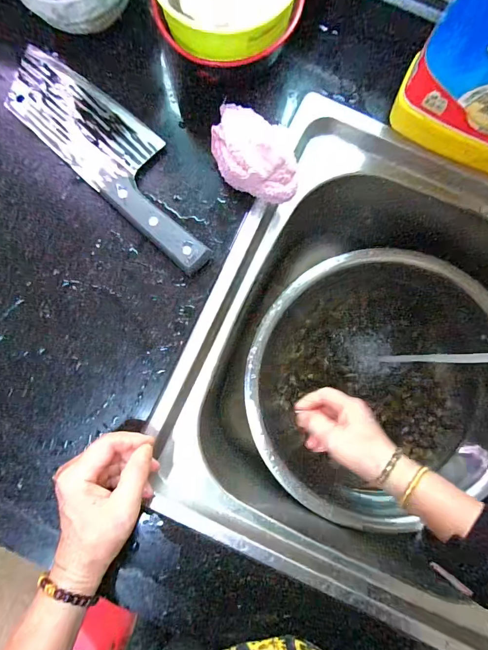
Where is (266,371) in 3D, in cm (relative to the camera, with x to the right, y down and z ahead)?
(3.3, 7.0, 51.6)

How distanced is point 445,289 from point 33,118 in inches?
20.13

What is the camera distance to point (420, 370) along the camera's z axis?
50.4 cm

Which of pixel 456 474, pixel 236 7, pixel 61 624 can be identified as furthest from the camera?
pixel 456 474

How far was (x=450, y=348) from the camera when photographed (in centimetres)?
46.7

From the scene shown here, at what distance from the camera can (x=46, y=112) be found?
35.8cm

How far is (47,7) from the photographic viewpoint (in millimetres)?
322

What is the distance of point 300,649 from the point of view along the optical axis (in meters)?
0.268

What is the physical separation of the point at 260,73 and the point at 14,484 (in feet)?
1.515

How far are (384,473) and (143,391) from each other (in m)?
0.239

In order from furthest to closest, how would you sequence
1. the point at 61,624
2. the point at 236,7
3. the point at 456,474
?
the point at 456,474 → the point at 236,7 → the point at 61,624

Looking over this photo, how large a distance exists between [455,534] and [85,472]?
11.81 inches

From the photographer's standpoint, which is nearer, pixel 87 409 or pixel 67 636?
pixel 67 636

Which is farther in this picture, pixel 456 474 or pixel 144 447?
pixel 456 474

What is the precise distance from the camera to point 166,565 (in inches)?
12.34

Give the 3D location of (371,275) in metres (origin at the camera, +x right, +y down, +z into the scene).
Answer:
(0.176, -0.067, 0.493)

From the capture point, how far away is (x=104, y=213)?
349 mm

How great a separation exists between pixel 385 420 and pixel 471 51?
402 millimetres

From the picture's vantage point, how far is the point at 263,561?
31.0 centimetres

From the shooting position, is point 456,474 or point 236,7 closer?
point 236,7

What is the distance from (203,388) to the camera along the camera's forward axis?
13.70 inches

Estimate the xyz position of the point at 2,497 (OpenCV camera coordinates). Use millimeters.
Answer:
(-232, 166, 322)

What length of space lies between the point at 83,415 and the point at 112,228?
0.186 meters
